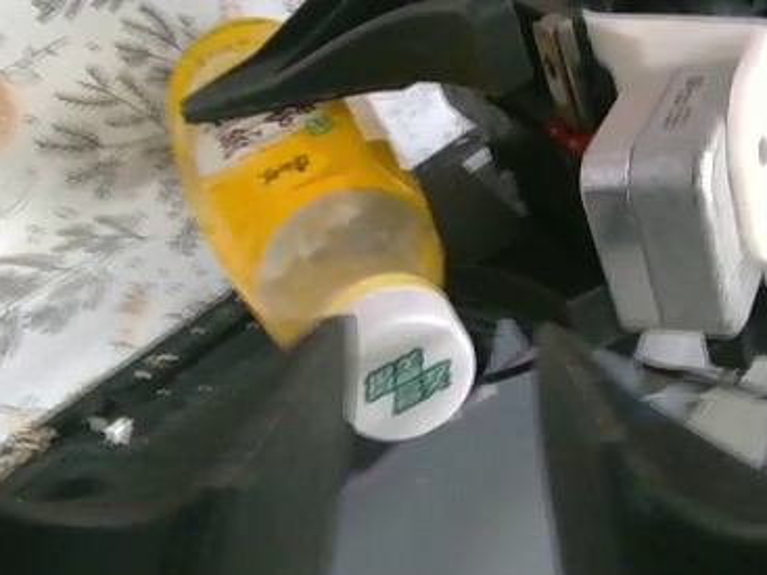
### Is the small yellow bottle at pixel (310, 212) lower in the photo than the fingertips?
No

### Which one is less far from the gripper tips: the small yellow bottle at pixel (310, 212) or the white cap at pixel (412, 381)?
The white cap

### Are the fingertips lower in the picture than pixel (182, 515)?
No

